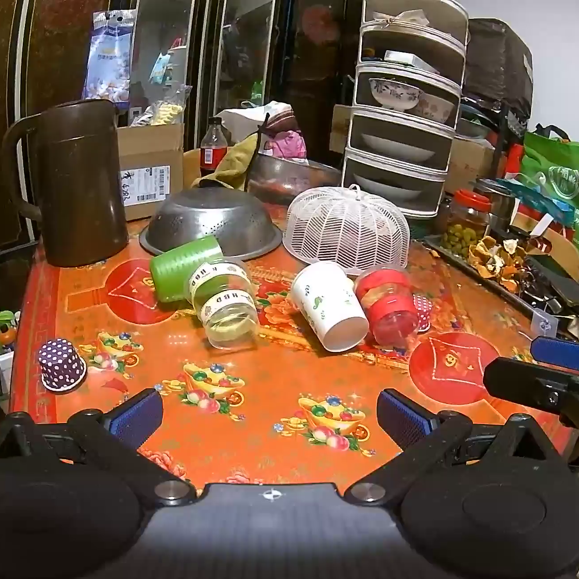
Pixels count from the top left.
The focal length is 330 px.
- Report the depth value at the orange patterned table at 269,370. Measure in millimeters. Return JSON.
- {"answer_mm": 323}
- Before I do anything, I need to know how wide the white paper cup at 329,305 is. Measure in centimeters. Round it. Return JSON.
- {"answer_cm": 6}
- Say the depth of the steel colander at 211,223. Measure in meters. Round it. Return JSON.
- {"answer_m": 0.49}
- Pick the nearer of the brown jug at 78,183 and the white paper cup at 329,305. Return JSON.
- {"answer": "white paper cup"}
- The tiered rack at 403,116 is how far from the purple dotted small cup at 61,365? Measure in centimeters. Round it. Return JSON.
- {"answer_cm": 67}
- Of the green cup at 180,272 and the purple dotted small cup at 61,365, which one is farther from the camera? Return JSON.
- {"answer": "green cup"}
